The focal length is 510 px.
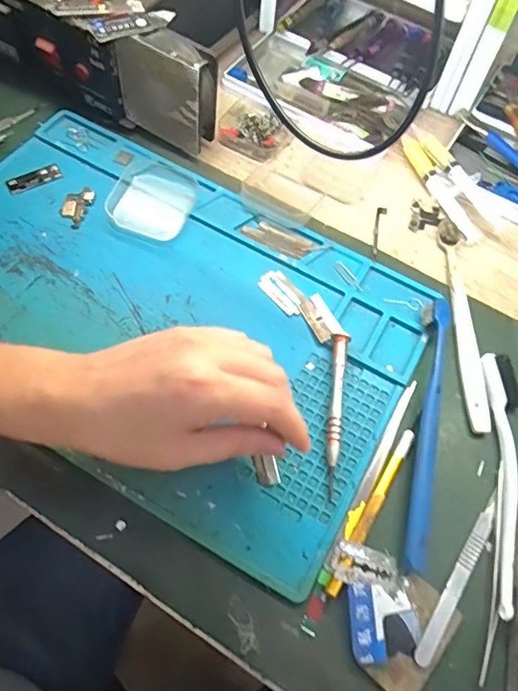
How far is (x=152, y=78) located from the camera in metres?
0.401

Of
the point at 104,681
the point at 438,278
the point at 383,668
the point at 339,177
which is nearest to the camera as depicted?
the point at 383,668

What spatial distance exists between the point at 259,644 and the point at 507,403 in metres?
0.226

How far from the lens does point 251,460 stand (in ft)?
1.079

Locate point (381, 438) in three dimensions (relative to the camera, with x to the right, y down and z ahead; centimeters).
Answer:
(8.2, 6.2, 33.9)

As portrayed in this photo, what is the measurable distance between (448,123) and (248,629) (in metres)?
0.475

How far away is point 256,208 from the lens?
1.385 feet

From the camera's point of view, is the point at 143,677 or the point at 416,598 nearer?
the point at 416,598

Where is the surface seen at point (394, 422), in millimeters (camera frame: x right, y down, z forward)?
(92, 53, 345)

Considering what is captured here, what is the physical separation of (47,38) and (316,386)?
0.356 meters

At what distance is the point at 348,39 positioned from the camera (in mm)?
523

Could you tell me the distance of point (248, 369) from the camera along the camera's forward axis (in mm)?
271

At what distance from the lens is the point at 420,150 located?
1.510 ft

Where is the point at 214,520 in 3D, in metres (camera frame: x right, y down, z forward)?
(-0.027, 0.107, 0.309)

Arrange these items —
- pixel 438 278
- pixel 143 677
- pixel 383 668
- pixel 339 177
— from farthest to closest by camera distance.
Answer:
pixel 143 677 > pixel 339 177 > pixel 438 278 > pixel 383 668

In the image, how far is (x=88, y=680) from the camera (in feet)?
1.870

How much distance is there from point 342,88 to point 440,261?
0.213m

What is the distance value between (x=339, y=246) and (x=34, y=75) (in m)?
0.326

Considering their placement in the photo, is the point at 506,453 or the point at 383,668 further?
the point at 506,453

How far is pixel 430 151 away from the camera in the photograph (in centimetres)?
45.9

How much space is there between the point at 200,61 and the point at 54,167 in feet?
0.500

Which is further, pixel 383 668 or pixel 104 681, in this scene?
pixel 104 681

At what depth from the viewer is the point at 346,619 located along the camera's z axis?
0.940 feet
